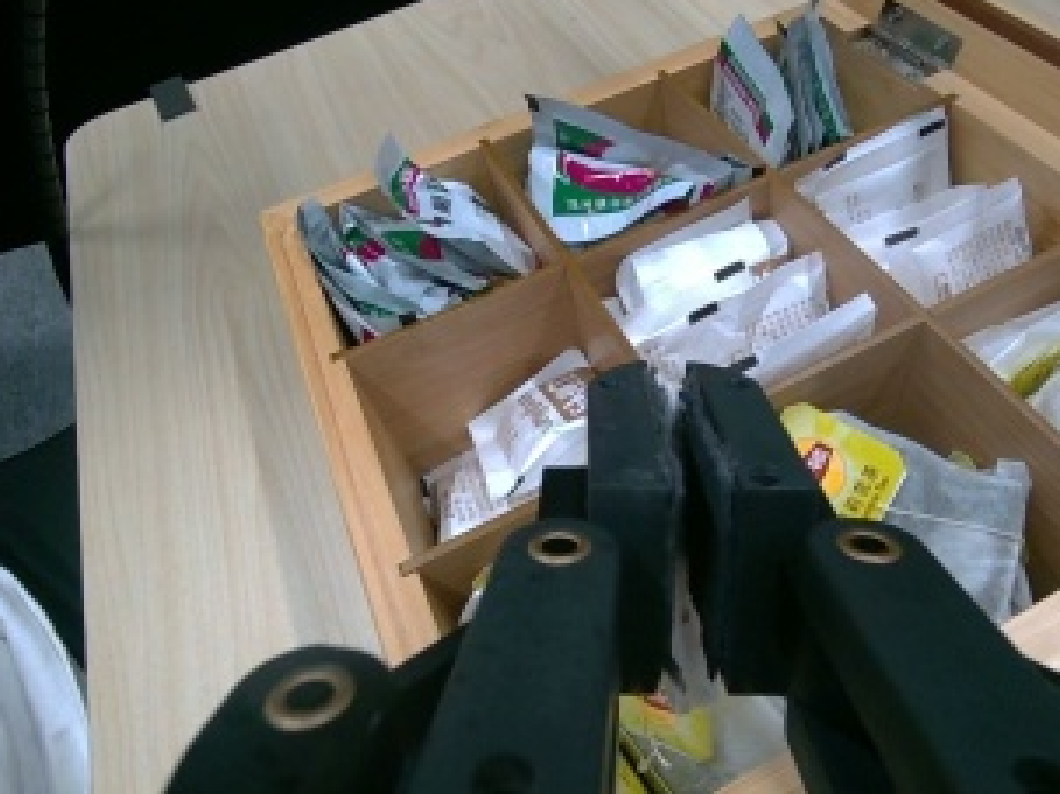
[request] Using the usual image convention with the origin at the top-left corner, which has a smaller row index: the hinge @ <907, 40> or the yellow-labelled sachet @ <855, 466>?
[reply] the hinge
[request] Stitching this image onto the right end of a panorama, would the hinge sit nearer the stitch line than the far edge?
[reply] no
[request] If the only one of the hinge and the yellow-labelled sachet @ <855, 466> left unmoved is the one nearest the lens, is the hinge left unmoved?
[reply] no
[request] Which image direction, left or right, takes a centred tool toward the hinge?
[reply] right
[request] If the image is read out row by row starting from the top, is the yellow-labelled sachet @ <855, 466> reached after the hinge?
[reply] yes
